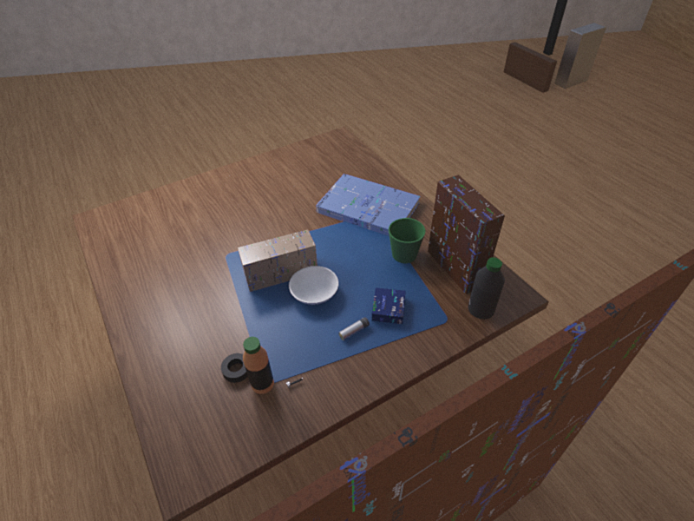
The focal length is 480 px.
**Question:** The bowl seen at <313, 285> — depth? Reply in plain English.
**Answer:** It's roughly 45.3 inches from the lens.

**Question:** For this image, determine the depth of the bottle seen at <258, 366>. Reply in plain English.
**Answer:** It's about 34.9 inches away.

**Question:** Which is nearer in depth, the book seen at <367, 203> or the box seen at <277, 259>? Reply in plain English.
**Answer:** the box

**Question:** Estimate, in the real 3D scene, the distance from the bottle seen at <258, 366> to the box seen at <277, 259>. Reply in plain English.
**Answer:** Best guess: 11.6 inches.

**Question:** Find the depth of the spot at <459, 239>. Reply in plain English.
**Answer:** 42.2 inches.

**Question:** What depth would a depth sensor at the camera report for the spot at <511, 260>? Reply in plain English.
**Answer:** 85.1 inches or so.

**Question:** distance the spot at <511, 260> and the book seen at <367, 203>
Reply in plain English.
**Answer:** I'd say 42.9 inches.

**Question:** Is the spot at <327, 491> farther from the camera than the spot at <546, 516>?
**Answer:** Nope

